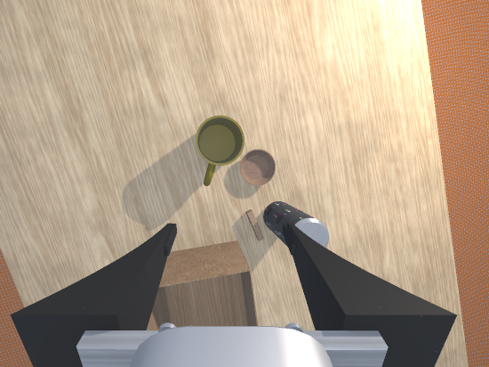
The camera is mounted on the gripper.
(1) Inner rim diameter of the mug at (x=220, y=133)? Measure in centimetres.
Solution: 6
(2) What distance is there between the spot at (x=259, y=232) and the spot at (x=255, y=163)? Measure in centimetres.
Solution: 12
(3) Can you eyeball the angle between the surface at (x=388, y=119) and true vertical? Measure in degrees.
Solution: 90
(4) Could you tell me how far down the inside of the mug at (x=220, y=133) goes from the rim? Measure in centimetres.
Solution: 6
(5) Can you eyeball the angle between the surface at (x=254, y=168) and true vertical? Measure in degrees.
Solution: 90
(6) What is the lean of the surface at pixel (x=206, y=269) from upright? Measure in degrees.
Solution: 0
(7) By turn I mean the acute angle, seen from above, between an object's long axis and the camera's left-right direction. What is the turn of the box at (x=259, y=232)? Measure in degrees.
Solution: 67
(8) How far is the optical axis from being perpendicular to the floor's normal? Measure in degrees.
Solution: 78
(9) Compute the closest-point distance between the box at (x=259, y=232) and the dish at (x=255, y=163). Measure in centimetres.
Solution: 4
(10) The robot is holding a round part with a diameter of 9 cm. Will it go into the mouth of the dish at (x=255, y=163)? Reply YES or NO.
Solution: NO.
